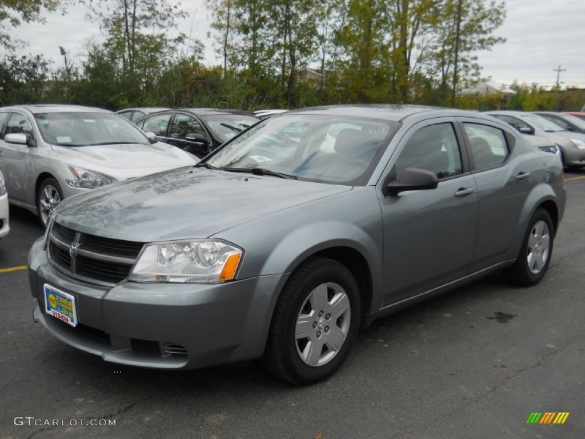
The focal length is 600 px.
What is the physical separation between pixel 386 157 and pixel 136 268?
1.77 metres

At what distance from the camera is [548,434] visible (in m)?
2.93

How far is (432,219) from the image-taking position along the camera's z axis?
4.00 m

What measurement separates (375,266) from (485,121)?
2093 mm

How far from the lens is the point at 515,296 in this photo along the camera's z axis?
5094 millimetres

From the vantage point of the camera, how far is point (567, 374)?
141 inches

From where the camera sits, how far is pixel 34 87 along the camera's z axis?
65.8 ft

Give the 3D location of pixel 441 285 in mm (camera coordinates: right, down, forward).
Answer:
(1063, 469, 4262)

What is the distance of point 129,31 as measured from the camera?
23781mm

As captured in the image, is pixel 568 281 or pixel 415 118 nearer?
pixel 415 118

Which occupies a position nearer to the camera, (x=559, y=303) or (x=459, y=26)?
(x=559, y=303)

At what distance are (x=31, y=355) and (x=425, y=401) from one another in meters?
2.35

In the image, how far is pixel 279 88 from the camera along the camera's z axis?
25.2 metres

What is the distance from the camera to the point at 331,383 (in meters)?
3.40

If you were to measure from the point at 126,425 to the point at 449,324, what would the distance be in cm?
247

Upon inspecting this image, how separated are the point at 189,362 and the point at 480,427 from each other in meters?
1.47

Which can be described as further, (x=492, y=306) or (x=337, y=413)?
(x=492, y=306)

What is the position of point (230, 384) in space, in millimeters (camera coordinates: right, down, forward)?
(-346, 921, 3348)

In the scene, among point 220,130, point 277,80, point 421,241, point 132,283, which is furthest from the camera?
point 277,80

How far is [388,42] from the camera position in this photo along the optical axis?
92.0ft

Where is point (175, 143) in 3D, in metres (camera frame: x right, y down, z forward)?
(-1.92, -1.25, 9.86)

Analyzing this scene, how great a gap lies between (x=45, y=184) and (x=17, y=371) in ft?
13.4

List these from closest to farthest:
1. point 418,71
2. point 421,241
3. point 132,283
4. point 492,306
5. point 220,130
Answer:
point 132,283, point 421,241, point 492,306, point 220,130, point 418,71
